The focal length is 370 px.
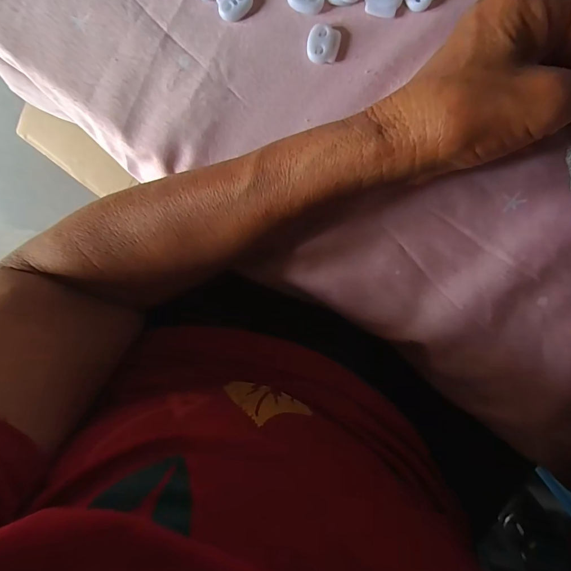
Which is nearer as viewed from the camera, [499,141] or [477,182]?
[499,141]

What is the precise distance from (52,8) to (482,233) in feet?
1.033

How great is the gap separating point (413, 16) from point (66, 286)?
0.841 feet

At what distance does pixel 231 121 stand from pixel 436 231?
0.148 meters

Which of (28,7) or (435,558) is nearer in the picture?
(435,558)

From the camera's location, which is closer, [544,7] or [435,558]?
[544,7]

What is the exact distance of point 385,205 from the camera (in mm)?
227

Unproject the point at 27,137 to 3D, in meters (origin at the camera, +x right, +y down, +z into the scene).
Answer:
(-0.405, -0.234, 0.575)

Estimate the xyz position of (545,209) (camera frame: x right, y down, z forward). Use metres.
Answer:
(0.156, -0.046, 0.215)

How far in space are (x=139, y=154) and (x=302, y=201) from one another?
132 millimetres

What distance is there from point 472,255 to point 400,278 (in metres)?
0.046

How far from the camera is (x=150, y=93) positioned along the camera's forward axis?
0.776ft

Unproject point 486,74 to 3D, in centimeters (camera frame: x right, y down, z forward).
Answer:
(8.0, -8.4, 14.1)

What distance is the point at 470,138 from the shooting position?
149 millimetres

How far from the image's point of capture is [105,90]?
0.239 metres

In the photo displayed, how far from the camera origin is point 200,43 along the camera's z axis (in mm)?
227

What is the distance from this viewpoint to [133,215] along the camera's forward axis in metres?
0.199

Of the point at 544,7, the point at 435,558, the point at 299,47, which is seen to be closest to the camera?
the point at 544,7

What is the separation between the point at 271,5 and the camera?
220mm

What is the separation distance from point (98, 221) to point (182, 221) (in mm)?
47

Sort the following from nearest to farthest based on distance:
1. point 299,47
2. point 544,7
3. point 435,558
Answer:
point 544,7
point 435,558
point 299,47

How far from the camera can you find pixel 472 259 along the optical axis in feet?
0.742
